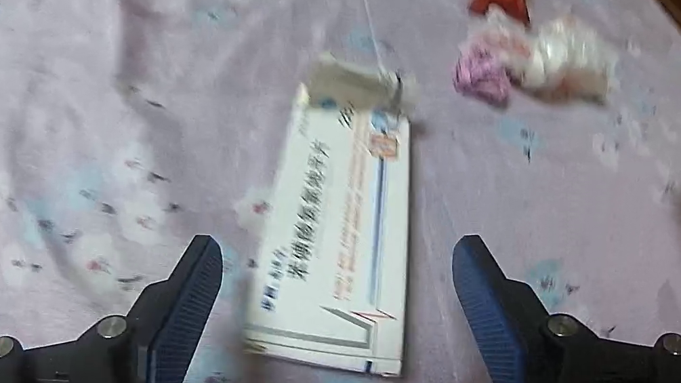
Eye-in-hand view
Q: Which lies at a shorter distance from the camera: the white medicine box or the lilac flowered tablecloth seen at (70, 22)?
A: white medicine box
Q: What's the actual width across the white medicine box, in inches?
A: 2.2
